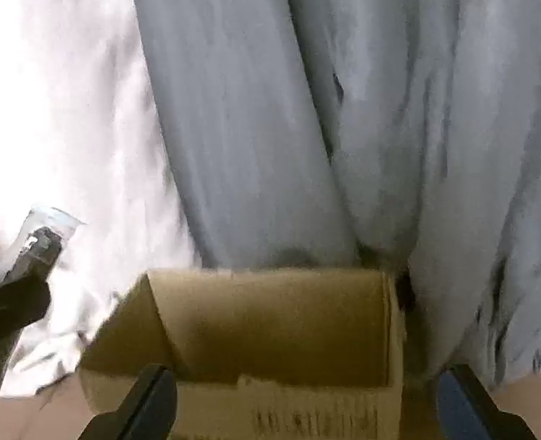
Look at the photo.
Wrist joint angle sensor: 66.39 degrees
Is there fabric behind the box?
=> Yes, there is draped fabric behind the box.
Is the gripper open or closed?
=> It's open.
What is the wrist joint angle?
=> The wrist joint angle is 66.39 degrees.
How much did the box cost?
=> I can't tell the box's price from a photo.
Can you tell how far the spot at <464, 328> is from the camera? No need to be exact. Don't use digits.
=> thirty-five centimetres
